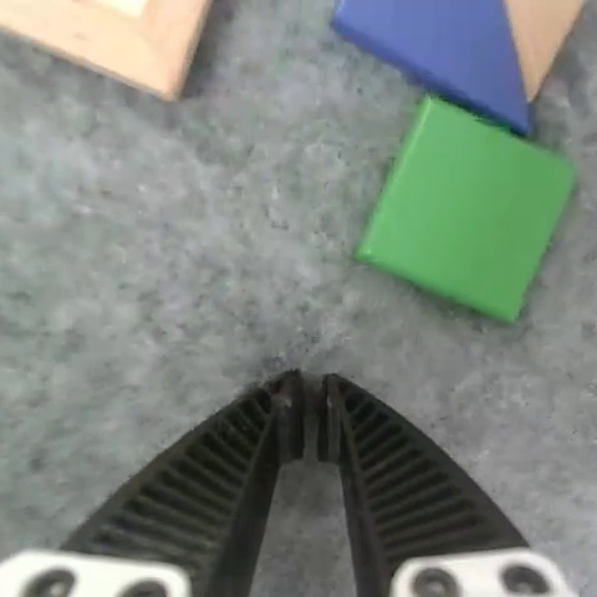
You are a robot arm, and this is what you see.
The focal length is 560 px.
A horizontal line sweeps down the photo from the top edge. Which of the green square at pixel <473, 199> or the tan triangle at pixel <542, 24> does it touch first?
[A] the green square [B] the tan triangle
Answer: B
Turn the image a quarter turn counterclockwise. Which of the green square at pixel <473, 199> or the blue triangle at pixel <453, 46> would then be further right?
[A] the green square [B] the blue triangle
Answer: A
